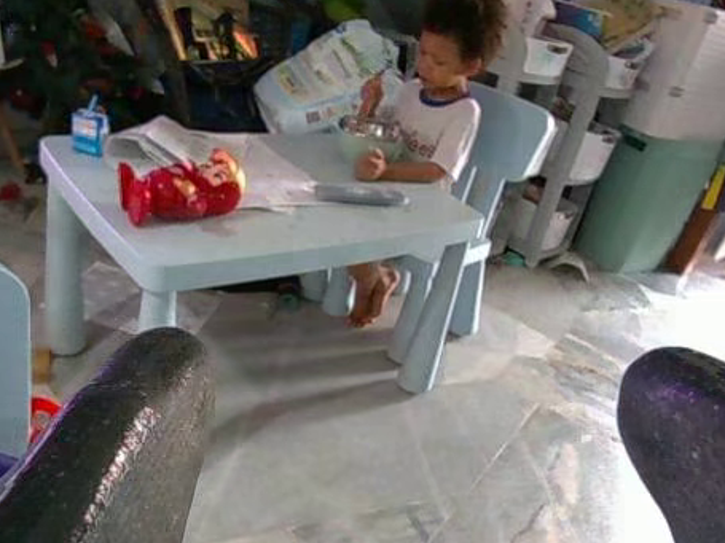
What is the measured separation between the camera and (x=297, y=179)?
123.3cm

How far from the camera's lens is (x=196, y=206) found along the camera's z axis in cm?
95.3

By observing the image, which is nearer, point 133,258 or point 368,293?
point 133,258

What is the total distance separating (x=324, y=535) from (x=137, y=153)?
72.8 cm

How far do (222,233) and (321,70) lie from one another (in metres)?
0.881

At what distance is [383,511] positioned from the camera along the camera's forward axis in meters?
1.137

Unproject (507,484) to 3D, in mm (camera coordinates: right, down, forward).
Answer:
(288, 426, 1261)

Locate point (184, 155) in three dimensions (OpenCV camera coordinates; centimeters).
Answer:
(-31.4, -20.3, 115.3)

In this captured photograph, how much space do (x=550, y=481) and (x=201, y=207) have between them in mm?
882

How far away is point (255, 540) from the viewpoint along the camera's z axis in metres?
1.033

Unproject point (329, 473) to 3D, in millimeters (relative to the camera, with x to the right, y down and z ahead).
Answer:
(-64, 379, 1189)

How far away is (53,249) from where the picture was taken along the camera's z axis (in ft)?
3.973

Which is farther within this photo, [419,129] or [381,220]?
[419,129]

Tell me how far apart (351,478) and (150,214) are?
23.83 inches

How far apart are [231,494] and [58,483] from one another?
1.123 m

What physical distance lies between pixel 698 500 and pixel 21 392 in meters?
0.552

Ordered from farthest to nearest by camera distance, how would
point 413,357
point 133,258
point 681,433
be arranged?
point 413,357 → point 133,258 → point 681,433

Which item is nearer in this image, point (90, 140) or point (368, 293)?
point (90, 140)

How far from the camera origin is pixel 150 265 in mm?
866

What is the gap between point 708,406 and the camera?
8.1 centimetres

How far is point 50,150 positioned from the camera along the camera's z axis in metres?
1.111

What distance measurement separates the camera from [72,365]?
4.270 feet

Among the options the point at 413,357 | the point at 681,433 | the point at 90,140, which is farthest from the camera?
the point at 413,357
